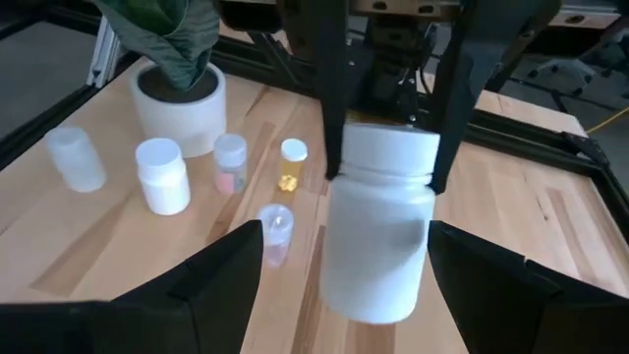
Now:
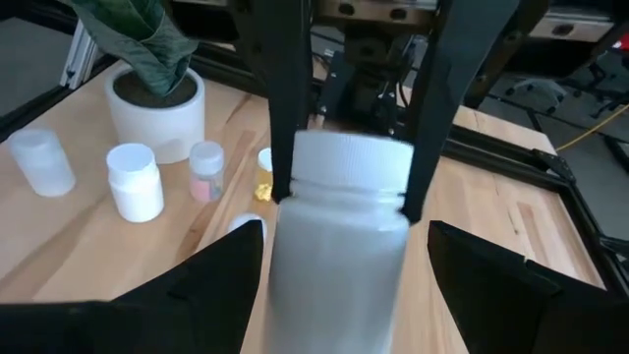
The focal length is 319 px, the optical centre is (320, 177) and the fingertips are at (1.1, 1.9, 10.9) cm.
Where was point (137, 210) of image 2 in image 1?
[165, 204]
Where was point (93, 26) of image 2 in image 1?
[118, 23]
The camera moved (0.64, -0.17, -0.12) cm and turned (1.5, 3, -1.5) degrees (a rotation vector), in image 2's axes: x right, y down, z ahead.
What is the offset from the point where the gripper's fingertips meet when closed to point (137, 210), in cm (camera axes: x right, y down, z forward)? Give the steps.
Match in image 1: (165, 204)
Lens distortion: small
Without the rotation = (165, 204) rotated by (-1.5, -3, 1.5) degrees = (143, 209)
Shift in x = 143 - 137 = 6 px, too small to triangulate
Estimated depth ≈ 29.2 cm
Right of the camera ≈ -17.0 cm
Down from the camera ≈ 3.1 cm
From the fingertips = (right, down, depth) - fingertips = (-17.0, 3.1, 29.2) - (1.1, 1.9, 10.9) = (-18.1, 1.2, 18.3) cm
Would the fingertips close on that exact spot? no
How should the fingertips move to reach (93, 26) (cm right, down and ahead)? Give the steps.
Match in image 1: (118, 23)
Lens distortion: small
Without the rotation = (118, 23) rotated by (-1.5, -3, 1.5) degrees = (101, 22)
Shift in x = 101 - 93 = 8 px, too small to triangulate
Estimated depth ≈ 24.3 cm
Right of the camera ≈ -17.6 cm
Down from the camera ≈ -11.7 cm
From the fingertips = (right, down, depth) - fingertips = (-17.6, -11.7, 24.3) - (1.1, 1.9, 10.9) = (-18.7, -13.6, 13.4) cm
Would the fingertips close on that exact spot? no
